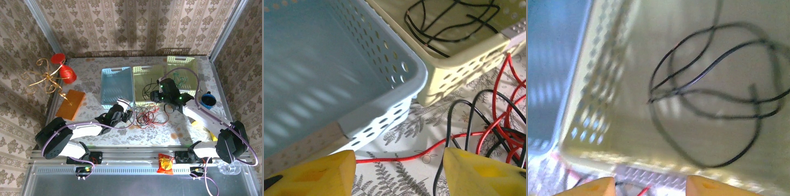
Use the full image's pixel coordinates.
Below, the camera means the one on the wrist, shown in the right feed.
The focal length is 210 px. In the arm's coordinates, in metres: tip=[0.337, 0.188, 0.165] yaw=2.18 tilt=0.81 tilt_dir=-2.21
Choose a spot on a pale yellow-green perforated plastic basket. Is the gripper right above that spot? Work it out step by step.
Pale yellow-green perforated plastic basket: at (597, 89)
Going straight down, the gripper lands at: (680, 181)
Gap right in the image: about -0.093 m
Gap up in the image: about 0.099 m
Image right, in the arm's axes = (cos(yaw), sin(yaw)) = (cos(2.18), sin(2.18)) = (-0.572, 0.820)
Image up, in the arm's axes = (-sin(yaw), cos(yaw)) = (-0.820, -0.572)
Move = gap right * image right + gap up * image up = -0.093 * (-0.572, 0.820) + 0.099 * (-0.820, -0.572) = (-0.028, -0.133) m
Goal = tip + move = (0.337, 0.188) + (-0.028, -0.133) = (0.309, 0.055) m
Distance to move = sqrt((-0.028)^2 + (-0.133)^2) = 0.136 m
Lined up (within 0.02 m)? 0.136 >= 0.02, so no
